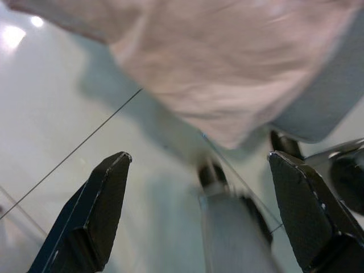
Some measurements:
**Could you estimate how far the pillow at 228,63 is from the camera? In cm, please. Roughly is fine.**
21 cm

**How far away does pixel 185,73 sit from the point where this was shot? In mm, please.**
234 mm

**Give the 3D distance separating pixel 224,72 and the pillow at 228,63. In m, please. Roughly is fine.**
0.01 m

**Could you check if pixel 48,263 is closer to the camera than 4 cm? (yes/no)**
No

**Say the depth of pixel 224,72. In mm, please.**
221 mm

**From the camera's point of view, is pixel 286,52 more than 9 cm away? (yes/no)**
Yes

